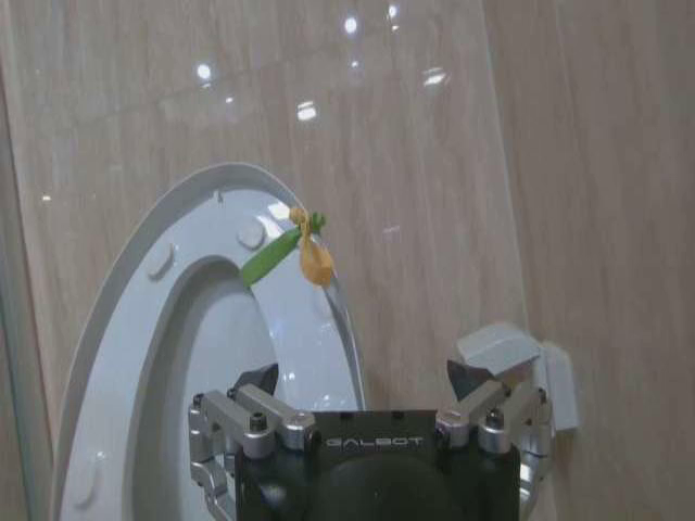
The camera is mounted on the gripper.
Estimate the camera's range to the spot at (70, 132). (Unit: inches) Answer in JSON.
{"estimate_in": 31.5}
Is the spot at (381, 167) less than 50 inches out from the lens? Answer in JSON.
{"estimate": true}
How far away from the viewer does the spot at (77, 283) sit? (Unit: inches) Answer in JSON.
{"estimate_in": 31.0}
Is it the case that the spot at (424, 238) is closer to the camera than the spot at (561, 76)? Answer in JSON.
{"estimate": false}
